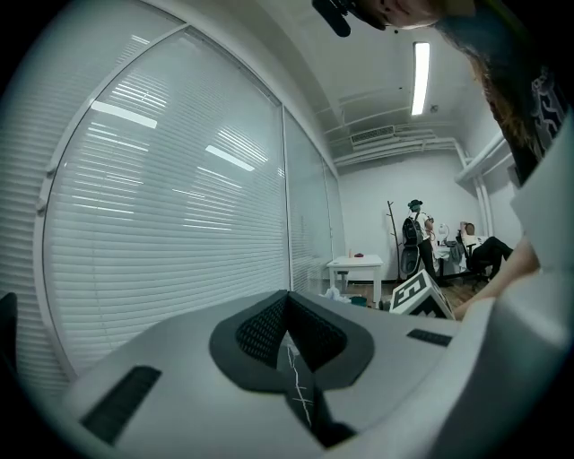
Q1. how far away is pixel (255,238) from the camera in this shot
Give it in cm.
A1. 68.1

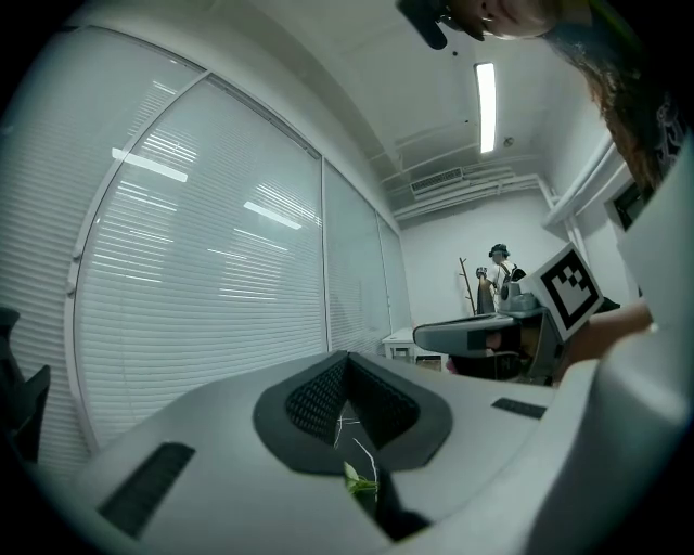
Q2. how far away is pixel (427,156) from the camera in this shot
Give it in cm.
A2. 223.1

